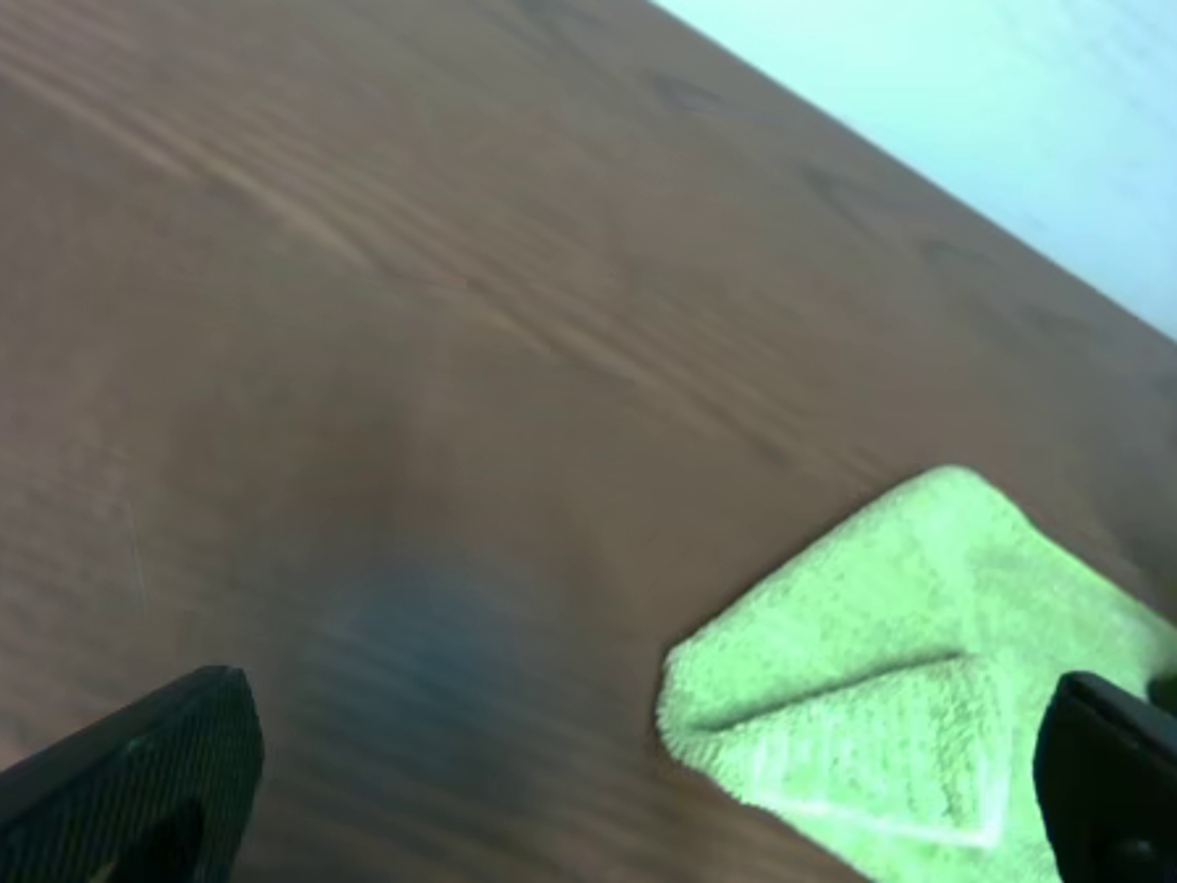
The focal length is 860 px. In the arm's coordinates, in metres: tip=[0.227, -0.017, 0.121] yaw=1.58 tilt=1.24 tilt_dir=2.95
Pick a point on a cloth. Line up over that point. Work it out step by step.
Cloth: at (947, 648)
Spot straight below the gripper: below the picture
Offset right in the picture: about 0.217 m
Offset up in the picture: about 0.118 m
Picture right, in the arm's axes = (cos(yaw), sin(yaw)) = (cos(1.58), sin(1.58)) = (-0.009, 1.000)
Picture up, in the arm's axes = (-sin(yaw), cos(yaw)) = (-1.000, -0.009)
Move = offset right * picture right + offset up * picture up = 0.217 * (-0.009, 1.000) + 0.118 * (-1.000, -0.009) = (-0.120, 0.216) m
Goal = tip + move = (0.227, -0.017) + (-0.120, 0.216) = (0.107, 0.199) m
Distance to move = sqrt((-0.120)^2 + 0.216^2) = 0.247 m
Lined up to begin with (within 0.02 m)? 0.247 >= 0.02, so no
